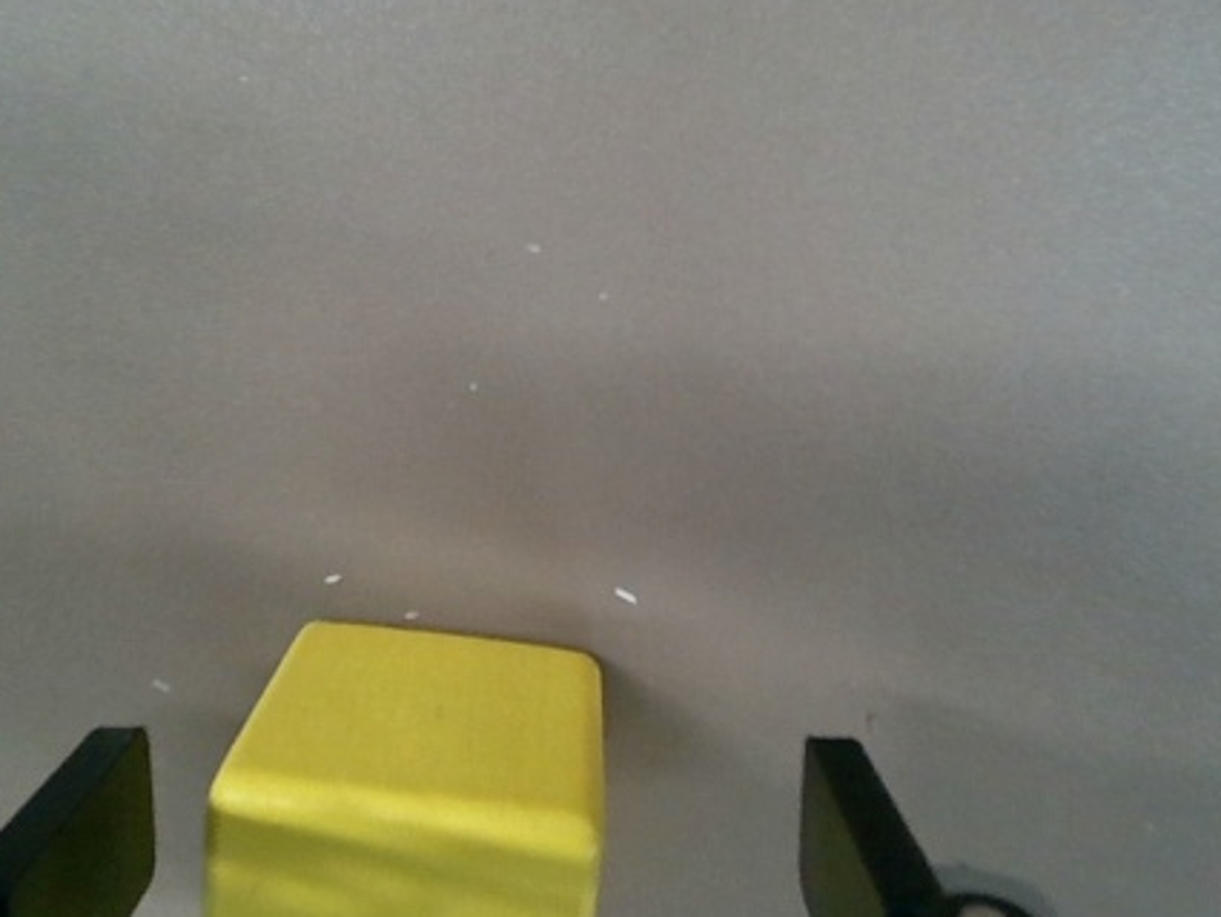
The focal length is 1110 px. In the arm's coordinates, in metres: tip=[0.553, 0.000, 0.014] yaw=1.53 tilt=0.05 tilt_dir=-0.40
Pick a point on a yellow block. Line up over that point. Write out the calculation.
Yellow block: pixel (411, 783)
Where the gripper would land: (487, 763)
Error right in the picture ≈ -0.006 m
Error up in the picture ≈ 0.012 m
Picture right, in the arm's axes = (cos(yaw), sin(yaw)) = (cos(1.53), sin(1.53)) = (0.041, 0.999)
Picture up, in the arm's axes = (-sin(yaw), cos(yaw)) = (-0.999, 0.041)
Move = error right * picture right + error up * picture up = -0.006 * (0.041, 0.999) + 0.012 * (-0.999, 0.041) = (-0.012, -0.006) m
New position = tip + move = (0.553, 0.000) + (-0.012, -0.006) = (0.541, -0.006) m
Length of the move = sqrt((-0.012)^2 + (-0.006)^2) = 0.013 m
Lined up already (within 0.02 m)? 0.013 < 0.02, so yes
